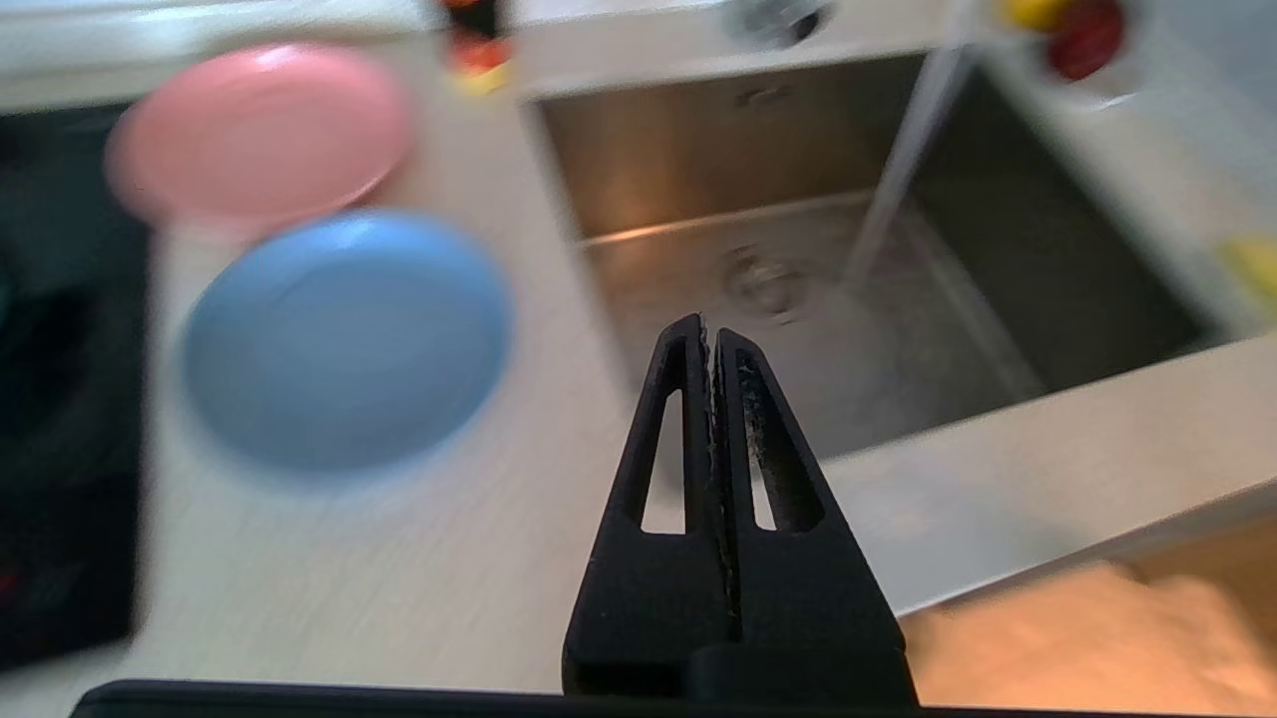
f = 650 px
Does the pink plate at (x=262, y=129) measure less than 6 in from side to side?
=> No.
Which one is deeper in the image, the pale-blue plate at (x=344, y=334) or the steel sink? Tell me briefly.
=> The steel sink, I'd say.
